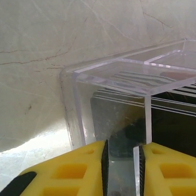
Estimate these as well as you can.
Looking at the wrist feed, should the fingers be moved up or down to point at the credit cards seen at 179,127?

up

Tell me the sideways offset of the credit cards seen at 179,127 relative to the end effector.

right by 0.023 m

